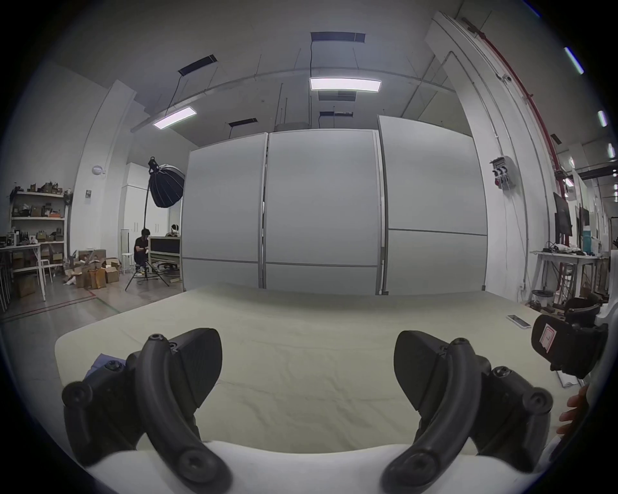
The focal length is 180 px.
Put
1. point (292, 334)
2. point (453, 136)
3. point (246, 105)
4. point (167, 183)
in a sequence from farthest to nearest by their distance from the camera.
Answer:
point (246, 105)
point (167, 183)
point (453, 136)
point (292, 334)

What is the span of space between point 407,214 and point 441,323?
1.04m

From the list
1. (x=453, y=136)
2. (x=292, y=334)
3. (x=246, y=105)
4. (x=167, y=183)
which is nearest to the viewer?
(x=292, y=334)

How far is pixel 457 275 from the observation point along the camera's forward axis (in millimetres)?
1340

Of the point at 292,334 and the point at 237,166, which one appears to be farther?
the point at 237,166

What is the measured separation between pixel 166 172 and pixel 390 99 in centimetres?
674.2

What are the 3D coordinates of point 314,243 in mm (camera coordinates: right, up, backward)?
(42, 31, -1506)

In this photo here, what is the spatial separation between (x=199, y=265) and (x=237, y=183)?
2.960 feet

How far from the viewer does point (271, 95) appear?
4526mm

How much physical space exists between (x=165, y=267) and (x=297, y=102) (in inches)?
260.79

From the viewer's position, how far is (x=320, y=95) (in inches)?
182.44

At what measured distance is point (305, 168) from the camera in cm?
149.9

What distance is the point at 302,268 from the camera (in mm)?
1522

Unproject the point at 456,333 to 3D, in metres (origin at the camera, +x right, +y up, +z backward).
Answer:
(0.547, -0.320, -0.482)

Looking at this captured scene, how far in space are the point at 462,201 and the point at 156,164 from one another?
432.9cm

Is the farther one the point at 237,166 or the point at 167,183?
the point at 167,183

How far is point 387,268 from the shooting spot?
1.42m

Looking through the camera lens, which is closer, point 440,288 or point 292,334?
point 292,334

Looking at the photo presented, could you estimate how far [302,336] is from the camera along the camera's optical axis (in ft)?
1.90

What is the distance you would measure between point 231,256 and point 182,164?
7.99 m

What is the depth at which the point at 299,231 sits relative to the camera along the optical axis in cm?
151.8

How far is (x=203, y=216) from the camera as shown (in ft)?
5.31

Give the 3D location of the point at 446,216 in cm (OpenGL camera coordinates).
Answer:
(124.6, 28.6, -134.5)
